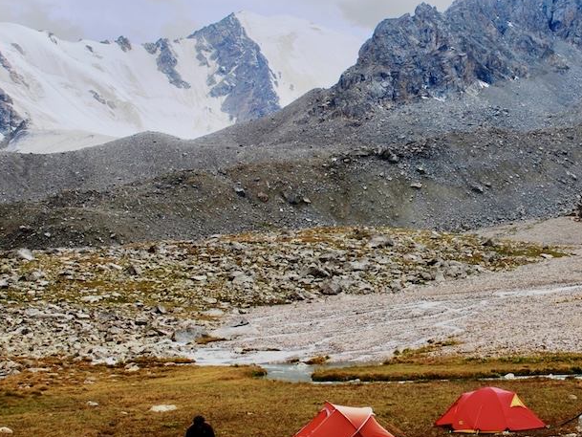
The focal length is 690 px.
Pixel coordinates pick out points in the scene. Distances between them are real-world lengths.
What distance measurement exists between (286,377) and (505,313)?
80.2ft

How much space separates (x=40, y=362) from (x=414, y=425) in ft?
99.9

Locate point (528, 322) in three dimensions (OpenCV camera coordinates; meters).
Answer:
(18.99, 8.41, 52.97)

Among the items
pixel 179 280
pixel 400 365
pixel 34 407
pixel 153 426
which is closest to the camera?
pixel 153 426

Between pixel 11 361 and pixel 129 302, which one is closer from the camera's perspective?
pixel 11 361

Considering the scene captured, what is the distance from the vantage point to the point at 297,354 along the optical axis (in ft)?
167

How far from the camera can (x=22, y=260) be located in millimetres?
84029

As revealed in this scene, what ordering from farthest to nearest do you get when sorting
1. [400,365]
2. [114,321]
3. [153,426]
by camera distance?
[114,321]
[400,365]
[153,426]

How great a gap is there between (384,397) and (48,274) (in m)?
54.6

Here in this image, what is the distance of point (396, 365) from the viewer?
43427 mm

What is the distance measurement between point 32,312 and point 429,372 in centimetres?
3984

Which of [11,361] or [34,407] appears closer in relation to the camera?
[34,407]

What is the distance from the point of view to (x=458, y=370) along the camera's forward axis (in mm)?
39029

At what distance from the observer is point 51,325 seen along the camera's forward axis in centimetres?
6101

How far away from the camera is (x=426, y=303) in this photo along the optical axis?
69744 mm

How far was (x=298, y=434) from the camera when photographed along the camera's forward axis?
25.7 metres

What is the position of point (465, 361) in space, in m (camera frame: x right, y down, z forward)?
(11.15, 9.18, 42.66)

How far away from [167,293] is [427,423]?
5306 cm

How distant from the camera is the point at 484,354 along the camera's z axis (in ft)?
147

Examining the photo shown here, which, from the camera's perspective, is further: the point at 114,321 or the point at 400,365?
the point at 114,321

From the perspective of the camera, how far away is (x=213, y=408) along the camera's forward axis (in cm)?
3278

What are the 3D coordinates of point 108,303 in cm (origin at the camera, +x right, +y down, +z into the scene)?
(-1764, 847, 7199)

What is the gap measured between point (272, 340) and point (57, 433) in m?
28.9
